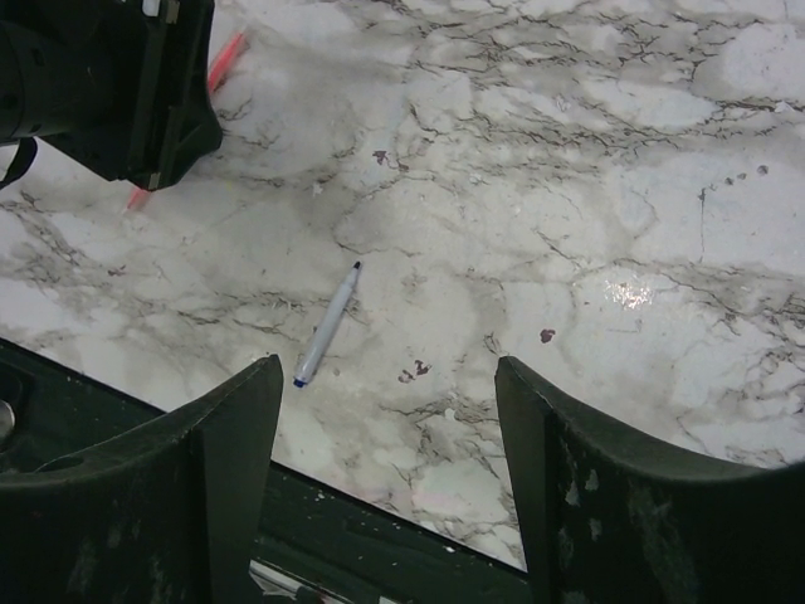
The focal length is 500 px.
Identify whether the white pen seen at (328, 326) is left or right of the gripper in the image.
left
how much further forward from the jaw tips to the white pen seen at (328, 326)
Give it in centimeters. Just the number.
11.0
